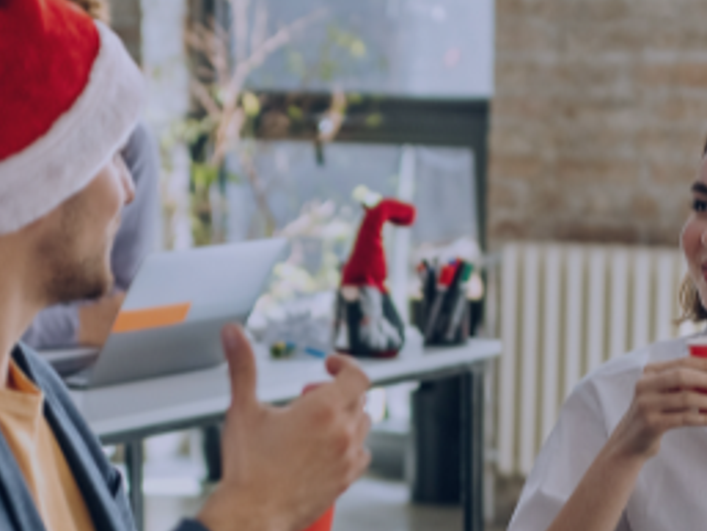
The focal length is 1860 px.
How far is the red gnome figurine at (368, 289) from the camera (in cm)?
325.8
